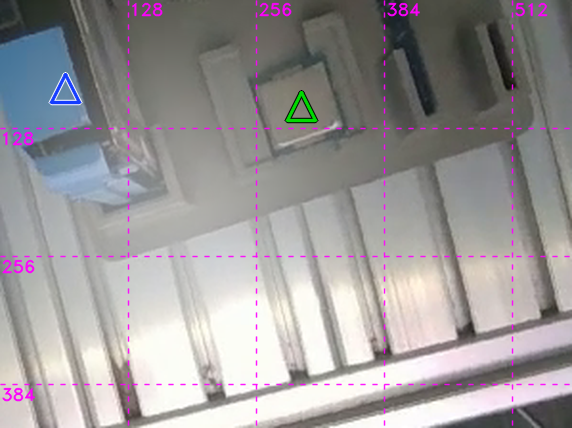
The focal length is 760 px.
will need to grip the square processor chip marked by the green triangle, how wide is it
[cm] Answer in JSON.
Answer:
{"value_cm": 3.2}
